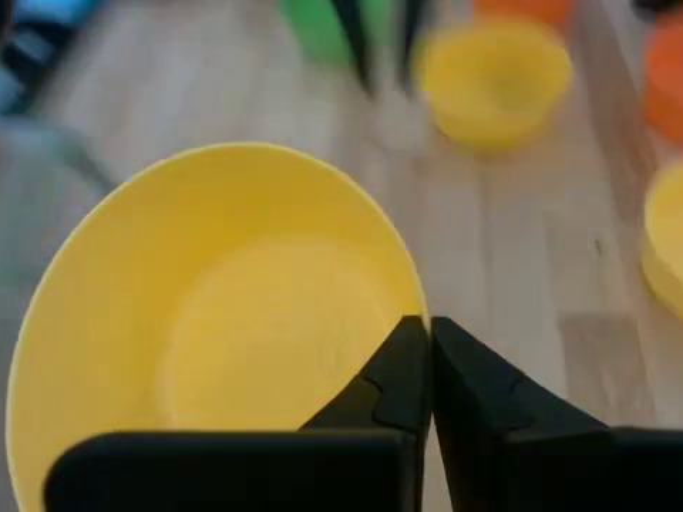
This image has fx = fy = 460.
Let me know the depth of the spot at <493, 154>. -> 36.1 centimeters
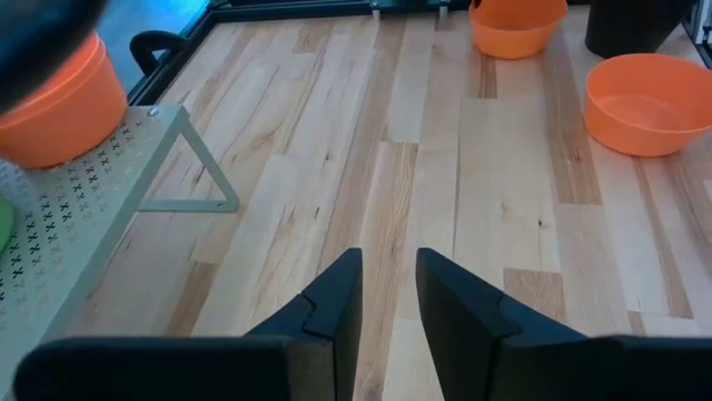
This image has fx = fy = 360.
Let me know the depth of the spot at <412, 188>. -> 37.7 centimeters
